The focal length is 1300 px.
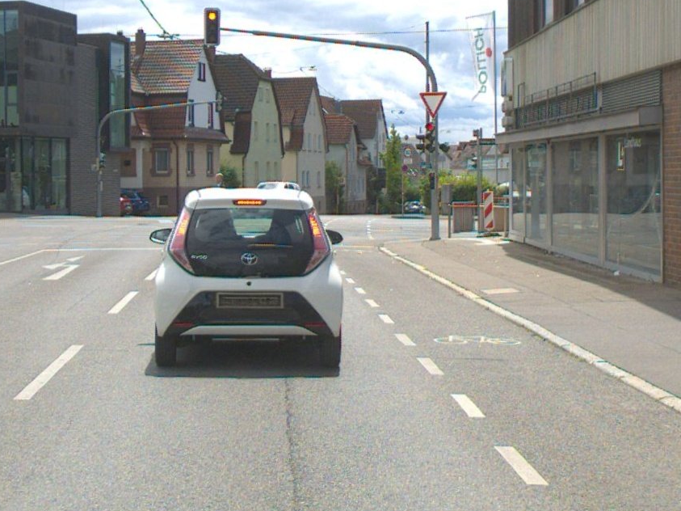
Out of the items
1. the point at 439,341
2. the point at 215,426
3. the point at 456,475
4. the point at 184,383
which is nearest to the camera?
the point at 456,475

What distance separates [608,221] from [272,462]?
16.1 metres

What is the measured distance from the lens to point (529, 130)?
92.4ft

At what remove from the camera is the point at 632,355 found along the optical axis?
39.1ft

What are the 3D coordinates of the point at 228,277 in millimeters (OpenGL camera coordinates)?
(-915, -169, -10625)

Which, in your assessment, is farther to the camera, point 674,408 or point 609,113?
point 609,113

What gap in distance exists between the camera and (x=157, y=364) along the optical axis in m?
10.8

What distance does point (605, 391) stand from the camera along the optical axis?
10.3 m

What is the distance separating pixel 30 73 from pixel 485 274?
4389 centimetres

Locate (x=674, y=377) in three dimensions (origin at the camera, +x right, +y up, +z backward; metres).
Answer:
(2.72, -0.94, -10.77)

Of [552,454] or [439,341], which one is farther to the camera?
[439,341]

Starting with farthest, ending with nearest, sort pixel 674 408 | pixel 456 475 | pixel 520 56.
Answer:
pixel 520 56, pixel 674 408, pixel 456 475

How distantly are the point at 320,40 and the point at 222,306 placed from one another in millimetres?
27239

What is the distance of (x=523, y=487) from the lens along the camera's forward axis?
6.98m

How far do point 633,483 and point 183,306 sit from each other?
179 inches

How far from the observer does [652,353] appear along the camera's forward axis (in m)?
12.2

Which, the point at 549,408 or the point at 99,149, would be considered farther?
the point at 99,149

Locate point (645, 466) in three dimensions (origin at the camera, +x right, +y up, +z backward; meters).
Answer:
(1.73, -1.14, -7.50)

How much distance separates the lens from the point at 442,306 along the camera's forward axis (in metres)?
17.4

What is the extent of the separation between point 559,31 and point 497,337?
13.3m

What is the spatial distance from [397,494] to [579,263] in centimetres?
1851

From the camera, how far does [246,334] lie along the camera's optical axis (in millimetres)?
10561

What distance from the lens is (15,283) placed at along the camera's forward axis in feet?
66.1
